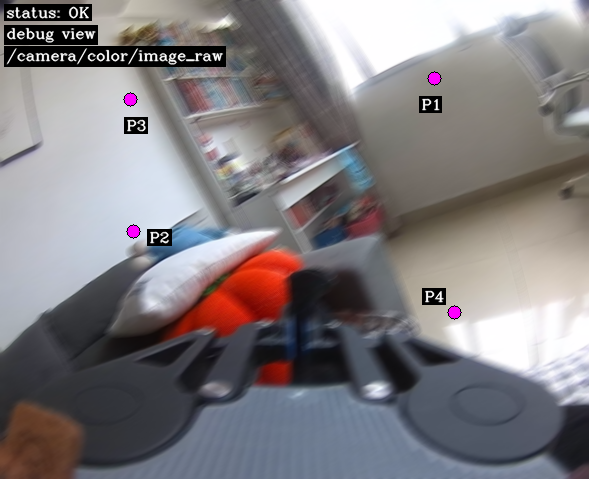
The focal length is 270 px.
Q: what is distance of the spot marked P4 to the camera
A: around 94.8cm
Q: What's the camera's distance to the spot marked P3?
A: around 104.4cm
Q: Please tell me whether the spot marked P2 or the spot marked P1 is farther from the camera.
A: the spot marked P1
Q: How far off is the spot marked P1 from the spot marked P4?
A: around 145.9cm
